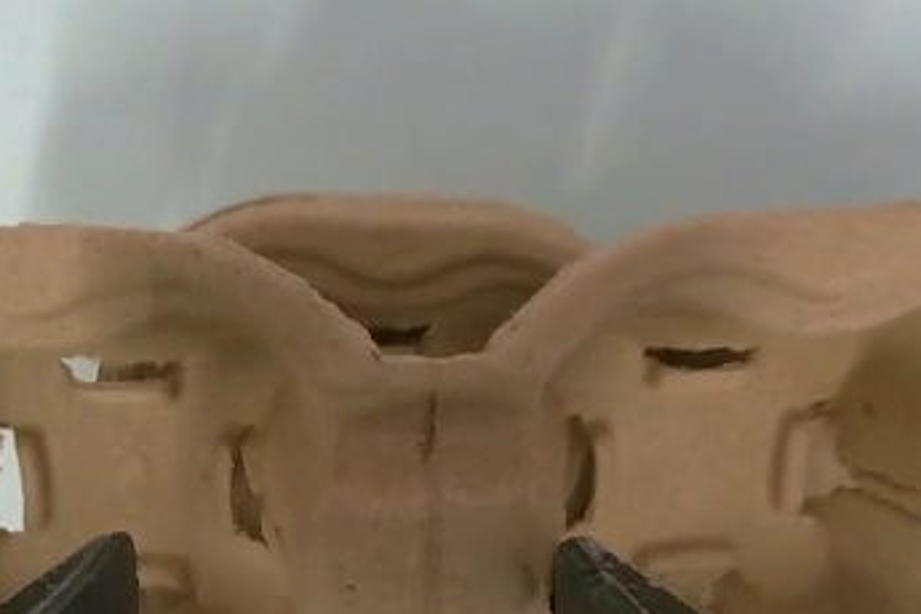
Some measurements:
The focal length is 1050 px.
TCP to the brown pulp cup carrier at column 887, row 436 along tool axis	0.030 m
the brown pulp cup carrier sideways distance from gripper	Right 0.093 m
